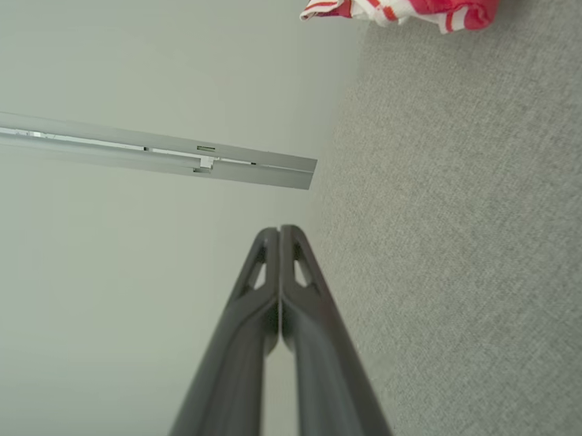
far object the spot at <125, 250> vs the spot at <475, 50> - the spot at <125, 250>
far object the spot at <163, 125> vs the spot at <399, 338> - the spot at <163, 125>
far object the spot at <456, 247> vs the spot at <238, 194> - the spot at <238, 194>
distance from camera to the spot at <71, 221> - 79.1 cm
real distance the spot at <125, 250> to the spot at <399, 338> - 75.7 cm
